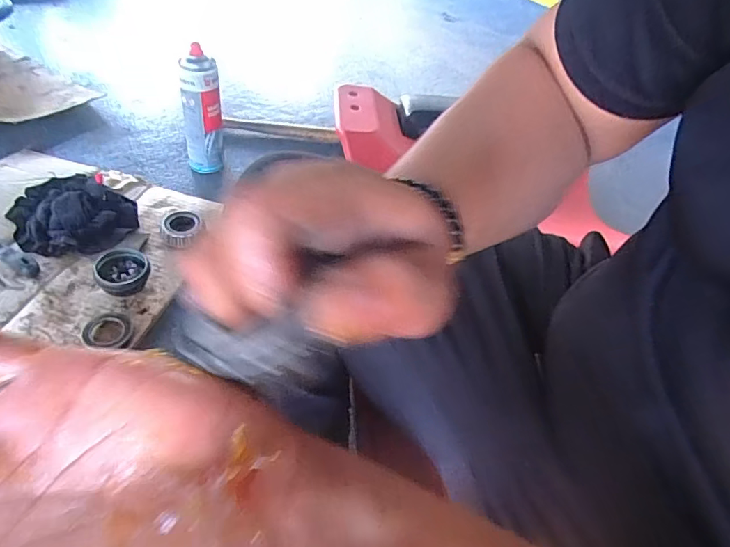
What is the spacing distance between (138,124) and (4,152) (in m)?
0.246

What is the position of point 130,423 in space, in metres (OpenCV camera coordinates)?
(-0.062, 0.040, 0.125)

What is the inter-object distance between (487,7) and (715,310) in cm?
178.0

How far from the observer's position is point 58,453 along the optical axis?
12.5 centimetres

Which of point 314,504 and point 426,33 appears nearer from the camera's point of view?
point 314,504

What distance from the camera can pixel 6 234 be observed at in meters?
0.691

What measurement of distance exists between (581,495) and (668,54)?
10.06 inches

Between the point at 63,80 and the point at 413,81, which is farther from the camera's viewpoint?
the point at 413,81

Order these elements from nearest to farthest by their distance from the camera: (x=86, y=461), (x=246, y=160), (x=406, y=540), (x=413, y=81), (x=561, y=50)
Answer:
(x=86, y=461), (x=406, y=540), (x=561, y=50), (x=246, y=160), (x=413, y=81)

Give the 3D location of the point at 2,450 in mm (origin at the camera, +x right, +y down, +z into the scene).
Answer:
(-100, 49, 126)

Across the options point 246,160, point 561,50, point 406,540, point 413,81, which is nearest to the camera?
point 406,540

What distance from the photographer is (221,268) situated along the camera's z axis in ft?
0.468

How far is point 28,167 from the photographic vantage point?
80.9cm

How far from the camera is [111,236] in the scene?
715 millimetres

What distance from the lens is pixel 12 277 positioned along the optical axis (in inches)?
25.36

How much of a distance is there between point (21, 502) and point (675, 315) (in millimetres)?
279

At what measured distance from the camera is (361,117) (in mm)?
877

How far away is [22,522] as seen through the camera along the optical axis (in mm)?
117

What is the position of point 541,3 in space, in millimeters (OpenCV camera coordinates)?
(605, -939, 1775)

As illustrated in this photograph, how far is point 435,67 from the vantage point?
1331 millimetres

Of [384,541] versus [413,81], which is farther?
[413,81]

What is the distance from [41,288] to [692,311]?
0.723 metres

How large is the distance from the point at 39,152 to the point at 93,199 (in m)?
0.230
